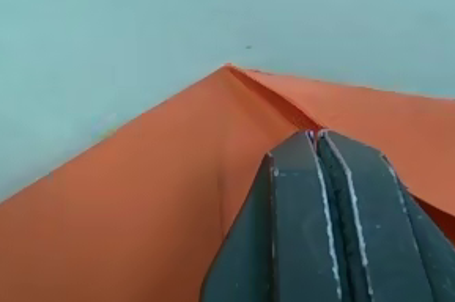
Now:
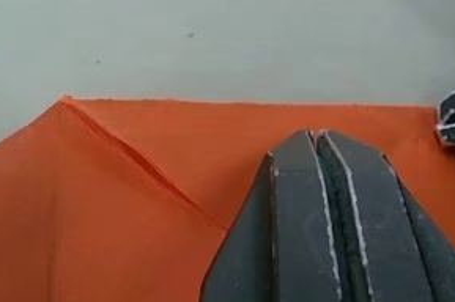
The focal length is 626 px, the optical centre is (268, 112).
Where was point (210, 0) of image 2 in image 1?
[270, 16]
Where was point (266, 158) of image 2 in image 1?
on the gripper
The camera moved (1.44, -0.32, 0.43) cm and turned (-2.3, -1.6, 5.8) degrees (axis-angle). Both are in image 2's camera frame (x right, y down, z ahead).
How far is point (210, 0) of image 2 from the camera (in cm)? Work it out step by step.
In image 1: (270, 16)
Lens distortion: small
Without the rotation = (270, 16) rotated by (2.3, 1.6, -5.8) degrees = (276, -10)
Shift in x = 276 - 210 = 66 px
Pixels from centre = 276 - 268 = 8 px
Depth = (focal length × move right - pixels from centre × move ahead) / shift = (626 × 1.44 - 8 × 0.43) / 66 = (901.44 - 3.44) / 66 = 898 / 66 = 13.6 cm
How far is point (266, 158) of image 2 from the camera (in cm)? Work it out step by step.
In image 1: it moves with the camera, so can't triangulate
Depth ≈ 8.6 cm
